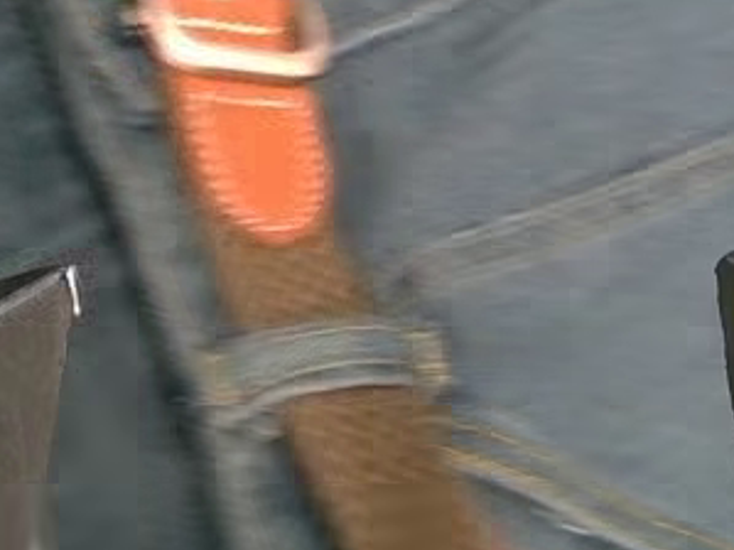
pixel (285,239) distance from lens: 178mm.
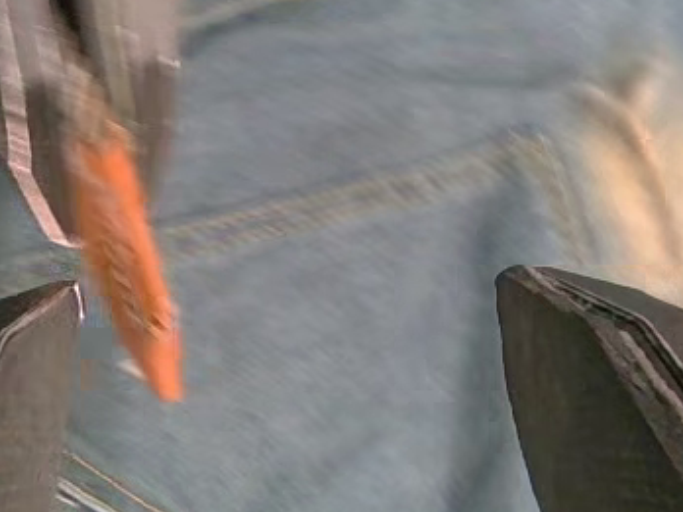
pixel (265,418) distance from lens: 234mm.
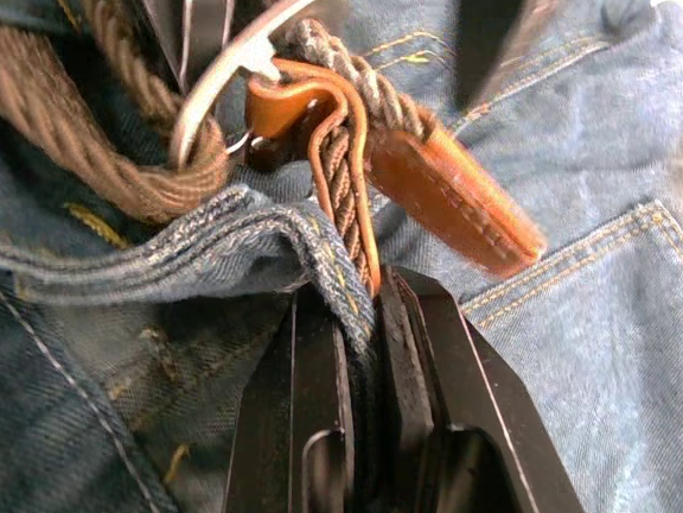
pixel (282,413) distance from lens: 60mm.
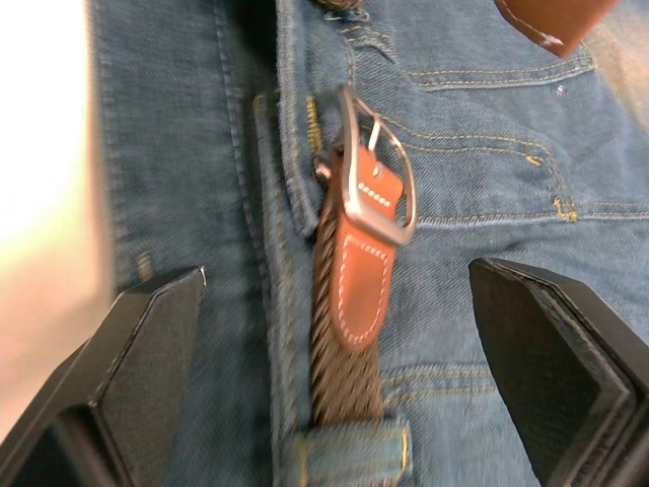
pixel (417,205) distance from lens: 152mm.
